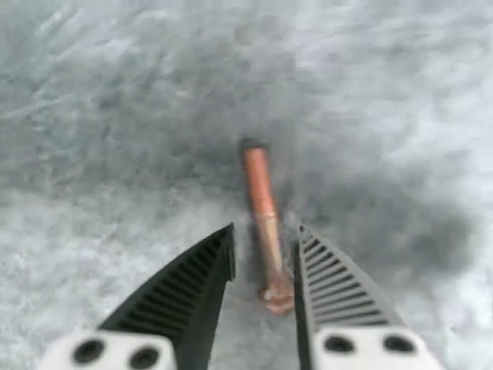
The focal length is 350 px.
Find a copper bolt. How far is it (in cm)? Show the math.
Position in the image: (278, 296)
Endpoints: (259, 147), (279, 314)
Size in the image = √((279 - 259)² + (314 - 147)²) = 168 px
Actual size ≈ 7.6 cm
Distance = focal length × actual size / size in the image = 350 × 7.6 / 168 = 15.8 cm
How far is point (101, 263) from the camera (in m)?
0.151
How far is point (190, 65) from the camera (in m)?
0.136
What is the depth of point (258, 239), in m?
0.152
